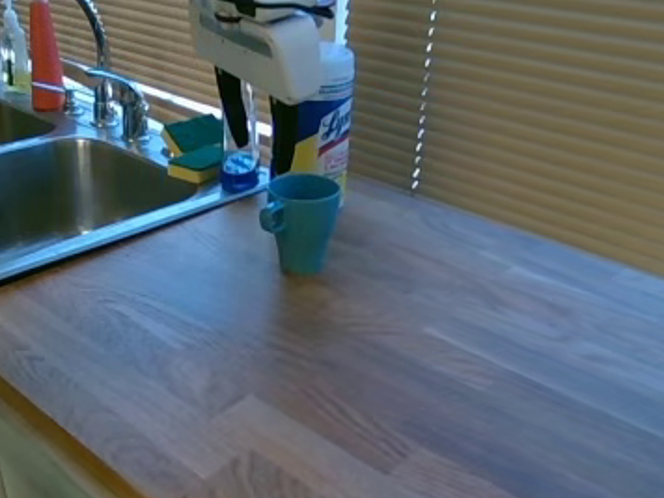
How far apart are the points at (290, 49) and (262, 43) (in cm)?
4.6
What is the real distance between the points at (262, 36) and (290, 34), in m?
0.04
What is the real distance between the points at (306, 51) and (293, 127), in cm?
10.0
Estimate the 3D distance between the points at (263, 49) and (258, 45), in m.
0.01
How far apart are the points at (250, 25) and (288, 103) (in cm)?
8.7
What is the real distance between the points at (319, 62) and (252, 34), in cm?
7.4
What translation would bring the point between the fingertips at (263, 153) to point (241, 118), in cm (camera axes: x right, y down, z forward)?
-2.5, -4.2, 0.8
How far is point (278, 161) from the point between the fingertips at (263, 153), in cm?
5.3
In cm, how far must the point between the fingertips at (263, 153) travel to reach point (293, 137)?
6.6
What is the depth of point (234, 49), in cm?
73.8
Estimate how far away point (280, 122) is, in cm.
73.8
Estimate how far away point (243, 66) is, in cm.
73.5
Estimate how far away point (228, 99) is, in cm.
81.4
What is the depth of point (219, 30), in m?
0.75
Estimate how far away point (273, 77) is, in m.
0.69
